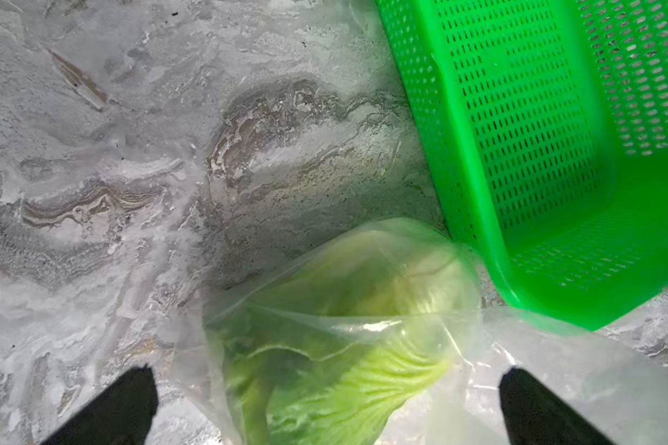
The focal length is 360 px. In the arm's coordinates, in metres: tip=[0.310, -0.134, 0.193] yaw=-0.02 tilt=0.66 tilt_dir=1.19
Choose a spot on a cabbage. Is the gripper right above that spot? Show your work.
Cabbage: pixel (335, 343)
Where the gripper would land: (265, 296)
Offset right in the image ≈ 0.030 m
Offset up in the image ≈ -0.014 m
Image right, in the arm's axes = (cos(yaw), sin(yaw)) = (cos(-0.02), sin(-0.02)) = (1.000, -0.020)
Image up, in the arm's axes = (-sin(yaw), cos(yaw)) = (0.020, 1.000)
Move = offset right × image right + offset up × image up = 0.030 × (1.000, -0.020) + (-0.014) × (0.020, 1.000) = (0.030, -0.015) m
Target = tip + move = (0.310, -0.134) + (0.030, -0.015) = (0.340, -0.149) m
Distance to move = √(0.030² + (-0.015)²) = 0.034 m
Lined up (within 0.02 m)? 0.034 ≥ 0.02, so no
